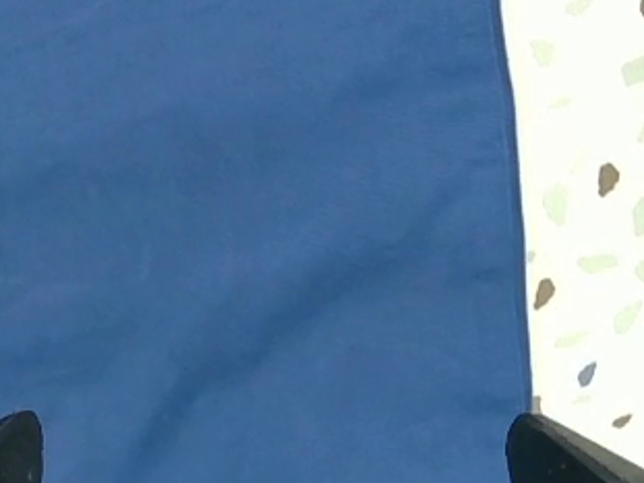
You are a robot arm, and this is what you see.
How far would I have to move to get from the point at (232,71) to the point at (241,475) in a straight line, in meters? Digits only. 0.152
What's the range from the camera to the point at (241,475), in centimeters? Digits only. 31.3
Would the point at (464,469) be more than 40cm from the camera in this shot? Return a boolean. False
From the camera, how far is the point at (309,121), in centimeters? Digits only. 28.9
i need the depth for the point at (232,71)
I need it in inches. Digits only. 11.1
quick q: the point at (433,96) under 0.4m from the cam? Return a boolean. True
